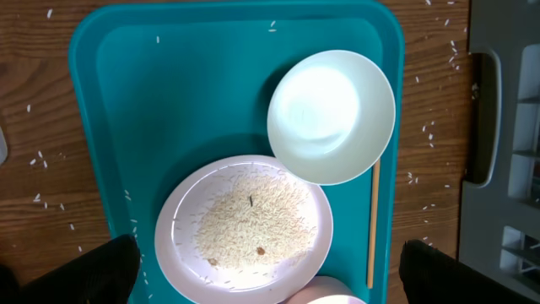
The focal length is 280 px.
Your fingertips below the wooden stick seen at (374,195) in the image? Yes
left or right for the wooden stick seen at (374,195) Right
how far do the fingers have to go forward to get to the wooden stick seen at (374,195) Approximately 19.6 cm
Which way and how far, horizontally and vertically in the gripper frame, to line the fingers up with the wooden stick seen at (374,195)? Right: 12.1 cm / down: 11.4 cm
